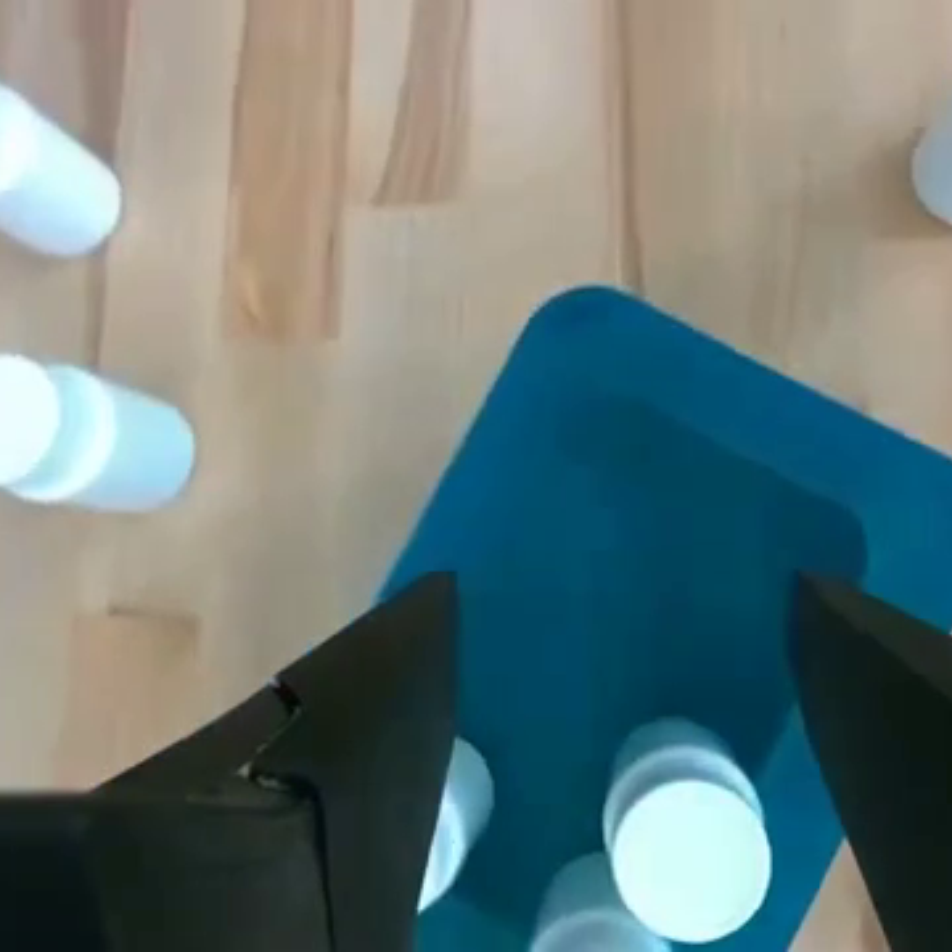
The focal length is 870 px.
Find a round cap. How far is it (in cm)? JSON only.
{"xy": [691, 847], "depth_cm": 18.5}
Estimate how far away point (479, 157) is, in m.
0.299
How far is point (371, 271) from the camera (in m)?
0.297
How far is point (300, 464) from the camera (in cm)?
29.0
